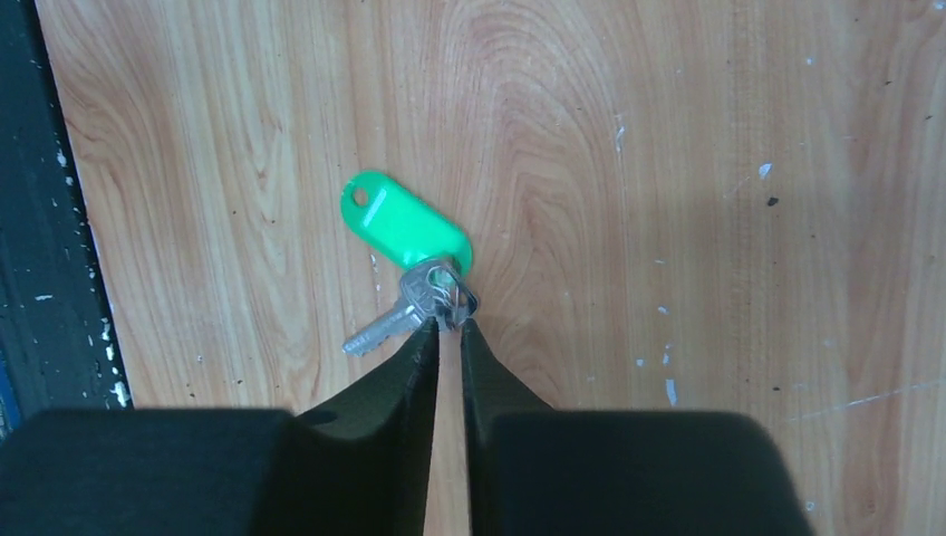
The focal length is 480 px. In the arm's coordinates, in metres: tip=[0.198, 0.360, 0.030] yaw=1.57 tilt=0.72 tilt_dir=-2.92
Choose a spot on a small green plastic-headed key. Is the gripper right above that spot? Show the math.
Small green plastic-headed key: pixel (388, 217)
Where the gripper would land: (457, 318)
Error right in the image ≈ -0.021 m
Error up in the image ≈ 0.034 m
Image right, in the arm's axes = (cos(yaw), sin(yaw)) = (cos(1.57), sin(1.57)) = (0.001, 1.000)
Image up, in the arm's axes = (-sin(yaw), cos(yaw)) = (-1.000, 0.001)
Move = error right × image right + error up × image up = -0.021 × (0.001, 1.000) + 0.034 × (-1.000, 0.001) = (-0.034, -0.021) m
Goal = tip + move = (0.198, 0.360) + (-0.034, -0.021) = (0.164, 0.339) m
Distance to move = √((-0.034)² + (-0.021)²) = 0.040 m
Lined up (within 0.02 m)? 0.040 ≥ 0.02, so no
